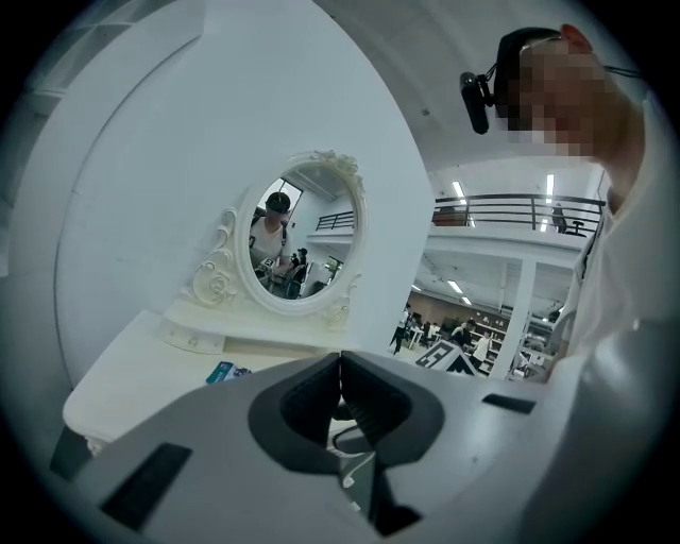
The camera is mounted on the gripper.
The additional distance from the camera to the spot at (x=359, y=309), beyond the blue makeup packet at pixel (x=220, y=372), is 0.512 meters.
The spot at (x=470, y=248) lies at roughly 2.338 meters from the camera.
Of the spot at (x=370, y=259) and the spot at (x=259, y=351), the one nearer the lens is the spot at (x=259, y=351).
